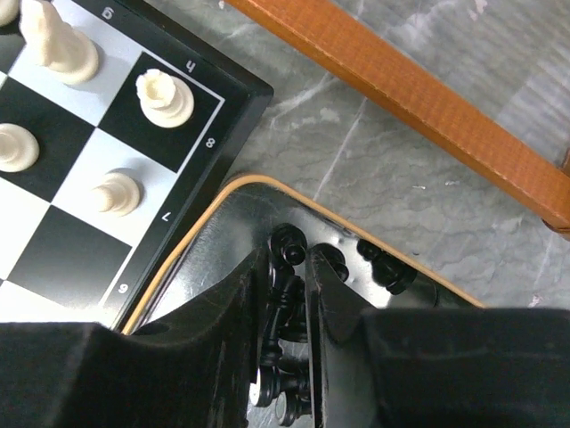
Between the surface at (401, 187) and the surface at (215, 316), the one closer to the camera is the surface at (215, 316).
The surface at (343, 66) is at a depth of 5.5in.
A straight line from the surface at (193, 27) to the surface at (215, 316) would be 4.7in long.
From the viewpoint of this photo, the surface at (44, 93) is 5.3in away.
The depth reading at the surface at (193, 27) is 6.1in.
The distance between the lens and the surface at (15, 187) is 5.4in.
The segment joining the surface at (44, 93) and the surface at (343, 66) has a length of 4.1in.
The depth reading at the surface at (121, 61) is 5.4in.
